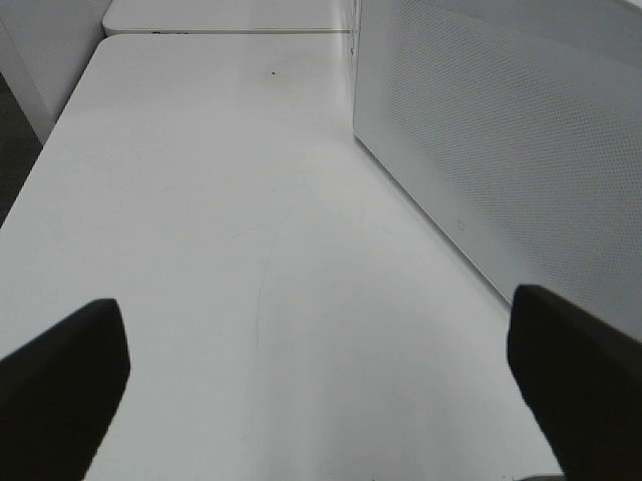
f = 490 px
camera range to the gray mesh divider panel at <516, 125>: 12.7 inches
